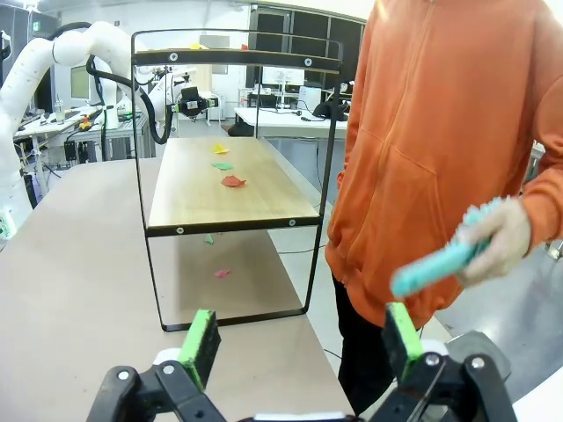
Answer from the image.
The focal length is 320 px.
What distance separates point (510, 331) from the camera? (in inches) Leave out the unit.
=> 54.6
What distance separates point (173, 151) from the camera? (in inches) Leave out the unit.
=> 22.5
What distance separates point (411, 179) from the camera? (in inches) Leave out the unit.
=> 18.0
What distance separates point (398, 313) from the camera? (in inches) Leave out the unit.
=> 4.9
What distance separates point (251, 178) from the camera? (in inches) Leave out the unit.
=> 18.6
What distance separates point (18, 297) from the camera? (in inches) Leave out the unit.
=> 15.5
